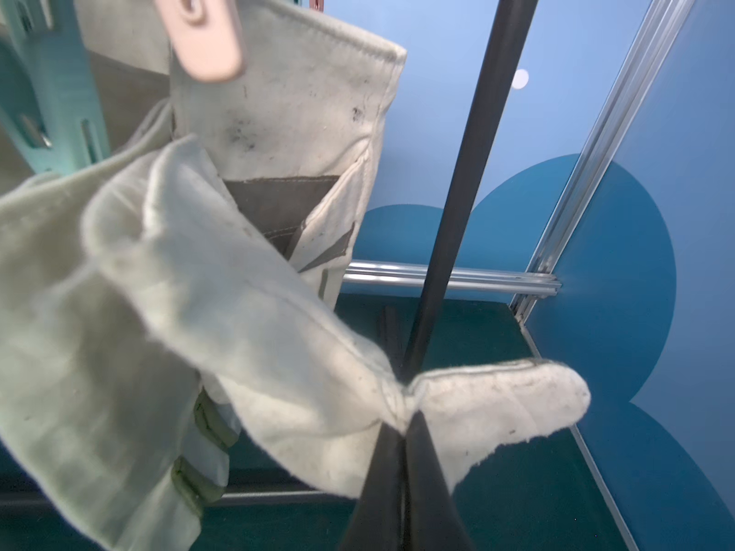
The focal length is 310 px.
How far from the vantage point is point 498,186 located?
51.9 cm

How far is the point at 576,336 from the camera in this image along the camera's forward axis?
50.6 cm

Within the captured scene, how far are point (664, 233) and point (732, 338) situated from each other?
13.1 centimetres

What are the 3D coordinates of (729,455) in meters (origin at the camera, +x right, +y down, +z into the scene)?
(0.374, 0.174, 0.291)

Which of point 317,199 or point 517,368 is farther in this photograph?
point 317,199

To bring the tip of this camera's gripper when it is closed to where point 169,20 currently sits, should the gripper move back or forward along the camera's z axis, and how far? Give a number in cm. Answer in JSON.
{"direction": "back", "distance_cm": 2.3}

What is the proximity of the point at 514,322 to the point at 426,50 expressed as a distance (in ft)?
1.674

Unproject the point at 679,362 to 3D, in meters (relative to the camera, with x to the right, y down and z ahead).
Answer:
(0.374, 0.097, 0.339)

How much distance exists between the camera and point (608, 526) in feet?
1.254

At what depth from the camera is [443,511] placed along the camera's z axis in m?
0.064

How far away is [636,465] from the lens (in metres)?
0.392

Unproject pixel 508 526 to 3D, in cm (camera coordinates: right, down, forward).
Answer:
(17.6, 28.7, 37.8)

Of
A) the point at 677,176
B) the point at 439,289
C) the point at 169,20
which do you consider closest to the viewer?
the point at 169,20

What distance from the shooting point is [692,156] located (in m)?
0.324

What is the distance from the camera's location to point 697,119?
31.9 cm

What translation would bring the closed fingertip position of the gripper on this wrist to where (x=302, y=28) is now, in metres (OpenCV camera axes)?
(-0.038, -0.147, 0.037)

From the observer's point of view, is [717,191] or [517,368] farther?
[717,191]

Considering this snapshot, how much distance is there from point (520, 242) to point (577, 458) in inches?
13.66

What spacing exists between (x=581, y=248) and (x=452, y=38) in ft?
1.228

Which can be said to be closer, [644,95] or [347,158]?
[347,158]

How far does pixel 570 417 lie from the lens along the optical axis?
9.4cm

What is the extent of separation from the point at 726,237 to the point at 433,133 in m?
0.371

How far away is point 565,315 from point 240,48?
2.010 ft

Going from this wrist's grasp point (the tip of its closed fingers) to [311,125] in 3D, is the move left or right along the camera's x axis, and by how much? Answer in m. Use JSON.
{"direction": "left", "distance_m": 0.040}

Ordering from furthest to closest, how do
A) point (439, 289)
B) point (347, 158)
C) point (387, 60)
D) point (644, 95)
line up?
point (644, 95) > point (439, 289) > point (347, 158) > point (387, 60)

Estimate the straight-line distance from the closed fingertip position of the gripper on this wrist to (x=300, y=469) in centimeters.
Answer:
3.2

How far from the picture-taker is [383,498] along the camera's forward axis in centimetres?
6.8
